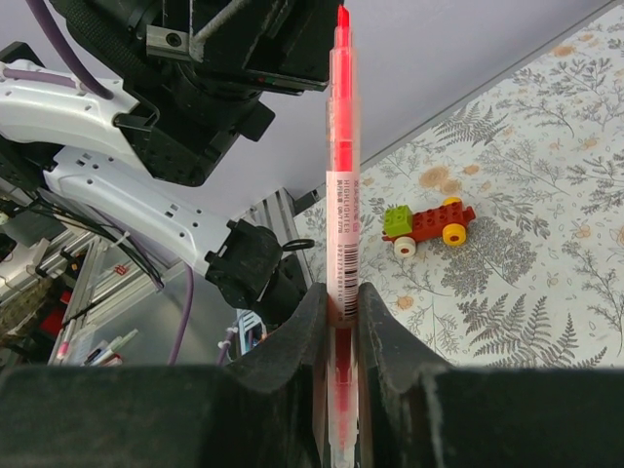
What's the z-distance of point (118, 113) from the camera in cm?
32.6
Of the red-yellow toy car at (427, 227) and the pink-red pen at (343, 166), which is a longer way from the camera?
red-yellow toy car
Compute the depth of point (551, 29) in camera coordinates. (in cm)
74.8
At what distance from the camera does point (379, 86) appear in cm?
75.1
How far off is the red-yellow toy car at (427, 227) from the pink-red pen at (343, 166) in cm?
41.0
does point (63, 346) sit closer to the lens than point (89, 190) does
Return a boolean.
false
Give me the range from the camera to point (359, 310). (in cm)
12.2
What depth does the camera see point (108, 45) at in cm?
25.1
